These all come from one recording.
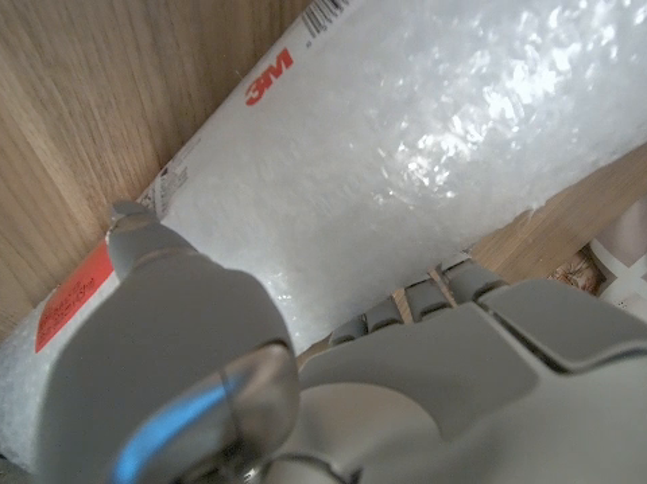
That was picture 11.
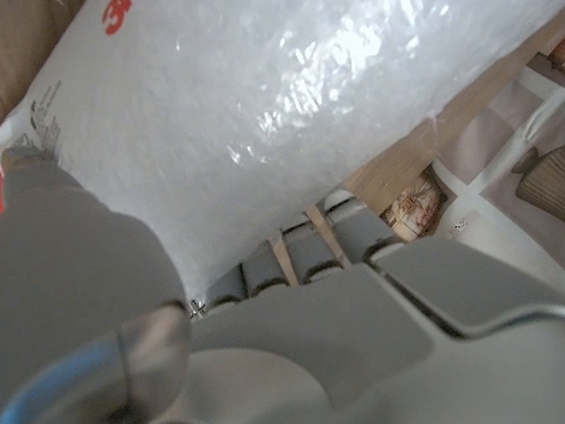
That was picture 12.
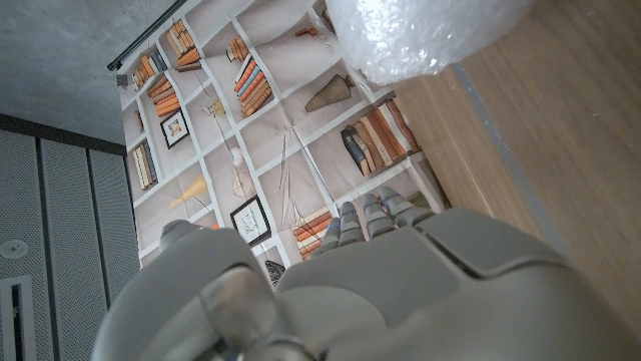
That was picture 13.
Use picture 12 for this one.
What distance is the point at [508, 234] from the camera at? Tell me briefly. Its depth is about 50.9 centimetres.
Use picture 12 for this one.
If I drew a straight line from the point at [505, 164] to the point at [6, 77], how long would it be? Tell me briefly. It comes to 56.0 centimetres.
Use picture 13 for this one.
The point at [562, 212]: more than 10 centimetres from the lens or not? Yep.
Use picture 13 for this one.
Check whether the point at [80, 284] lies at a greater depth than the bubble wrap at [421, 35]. Yep.
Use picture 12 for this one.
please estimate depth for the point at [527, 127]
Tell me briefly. Somewhere near 46.0 centimetres.
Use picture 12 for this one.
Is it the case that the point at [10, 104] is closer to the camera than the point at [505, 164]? Yep.
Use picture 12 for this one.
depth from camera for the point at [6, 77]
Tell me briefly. That's 14.0 centimetres.
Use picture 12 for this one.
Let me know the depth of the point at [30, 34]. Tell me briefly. It's roughly 13.4 centimetres from the lens.
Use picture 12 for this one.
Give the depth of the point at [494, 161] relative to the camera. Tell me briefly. It's about 50.0 centimetres away.
